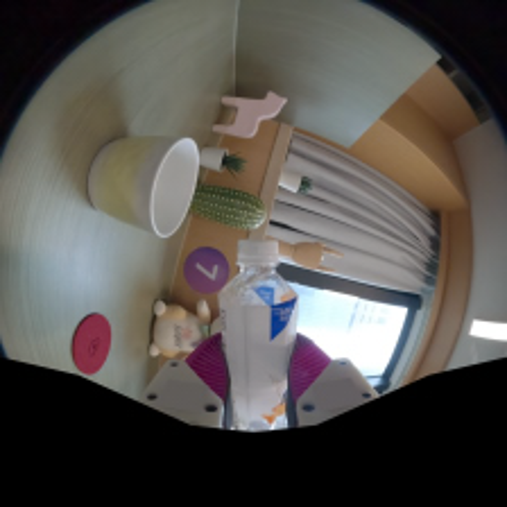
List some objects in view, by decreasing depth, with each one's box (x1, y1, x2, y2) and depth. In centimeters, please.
- gray curtain: [267, 134, 439, 292], 85.1 cm
- wooden hand model: [267, 238, 344, 272], 60.3 cm
- small potted plant: [278, 167, 312, 195], 52.9 cm
- purple round disc: [183, 247, 229, 294], 48.2 cm
- green cactus: [190, 183, 267, 231], 40.8 cm
- small potted plant: [199, 147, 247, 174], 39.4 cm
- pink dog figurine: [213, 91, 287, 138], 37.9 cm
- beige plush toy: [149, 301, 210, 358], 37.0 cm
- white paper cup: [88, 136, 199, 238], 11.3 cm

